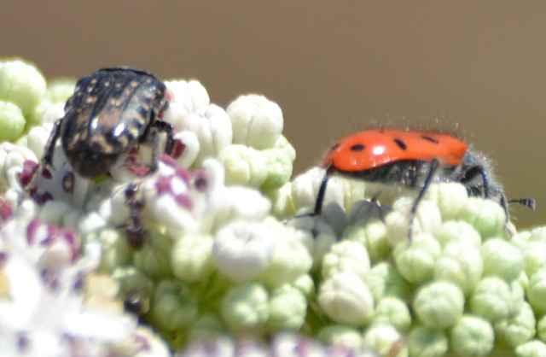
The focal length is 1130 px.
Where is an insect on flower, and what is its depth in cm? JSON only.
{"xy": [412, 165], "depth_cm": 7.3}
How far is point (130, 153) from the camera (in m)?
0.07
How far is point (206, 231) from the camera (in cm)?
6.4
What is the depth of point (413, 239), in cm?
6.5
